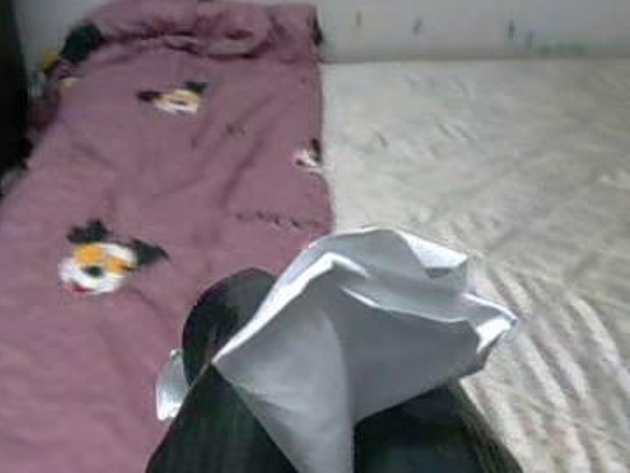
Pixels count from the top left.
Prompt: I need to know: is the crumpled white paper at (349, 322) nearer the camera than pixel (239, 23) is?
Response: yes

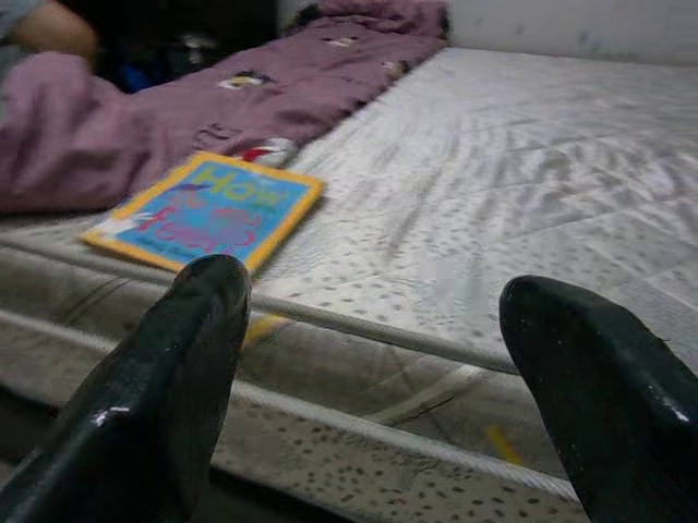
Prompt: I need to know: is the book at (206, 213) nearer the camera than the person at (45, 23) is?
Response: yes

